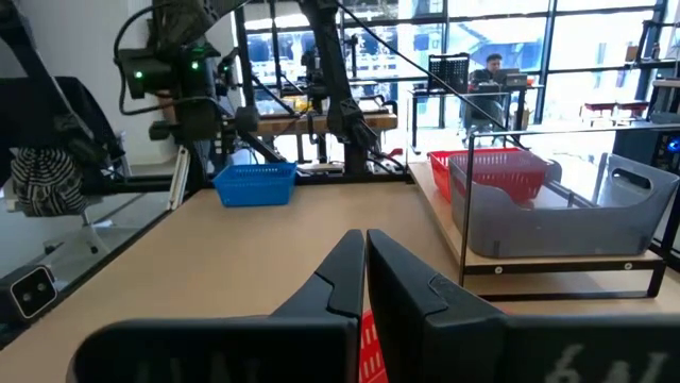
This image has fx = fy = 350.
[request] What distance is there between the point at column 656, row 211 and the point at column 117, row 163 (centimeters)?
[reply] Around 99.5 cm
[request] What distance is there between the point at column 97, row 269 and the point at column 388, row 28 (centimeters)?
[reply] Around 300.2 cm
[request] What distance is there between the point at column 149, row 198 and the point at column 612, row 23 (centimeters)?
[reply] Around 383.8 cm
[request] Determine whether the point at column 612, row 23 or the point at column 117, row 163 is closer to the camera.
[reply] The point at column 117, row 163
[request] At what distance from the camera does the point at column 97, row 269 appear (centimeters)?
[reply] Around 47.1 cm
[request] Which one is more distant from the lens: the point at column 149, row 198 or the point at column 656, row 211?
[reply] The point at column 149, row 198
